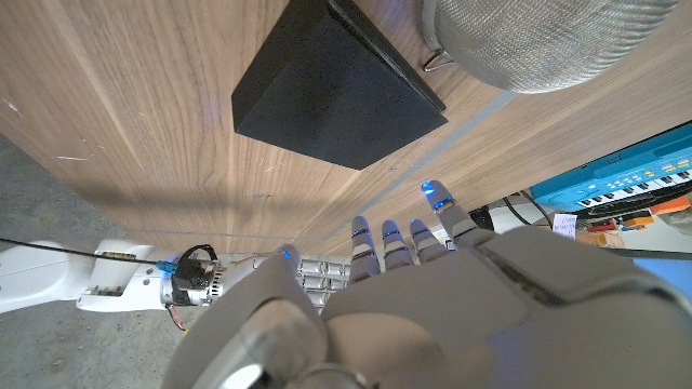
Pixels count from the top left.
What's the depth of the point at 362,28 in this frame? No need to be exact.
Its depth is about 159 mm.
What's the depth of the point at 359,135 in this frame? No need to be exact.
Its depth is about 244 mm.
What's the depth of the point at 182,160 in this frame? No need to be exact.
Its depth is about 309 mm.
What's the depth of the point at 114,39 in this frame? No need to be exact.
Its depth is about 170 mm.
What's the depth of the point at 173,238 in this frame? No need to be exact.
Its depth is about 619 mm.
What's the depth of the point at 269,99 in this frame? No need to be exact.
Its depth is about 180 mm.
